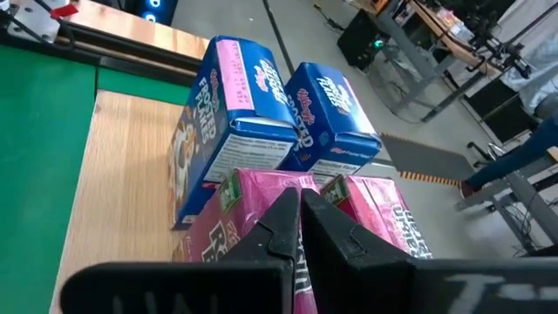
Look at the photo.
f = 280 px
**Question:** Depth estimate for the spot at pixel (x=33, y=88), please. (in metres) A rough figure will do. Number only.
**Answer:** 0.4

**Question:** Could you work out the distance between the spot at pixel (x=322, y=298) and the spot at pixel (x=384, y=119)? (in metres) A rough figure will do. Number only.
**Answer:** 2.9

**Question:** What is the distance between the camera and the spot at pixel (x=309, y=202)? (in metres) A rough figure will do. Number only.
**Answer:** 0.1

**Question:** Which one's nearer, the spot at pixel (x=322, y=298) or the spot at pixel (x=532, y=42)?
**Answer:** spot at pixel (x=322, y=298)

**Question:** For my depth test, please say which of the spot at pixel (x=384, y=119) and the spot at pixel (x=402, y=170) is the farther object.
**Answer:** spot at pixel (x=384, y=119)

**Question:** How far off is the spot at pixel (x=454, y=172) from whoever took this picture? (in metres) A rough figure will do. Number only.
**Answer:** 2.8

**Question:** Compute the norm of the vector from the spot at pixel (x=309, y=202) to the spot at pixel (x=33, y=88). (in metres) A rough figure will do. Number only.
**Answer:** 0.5

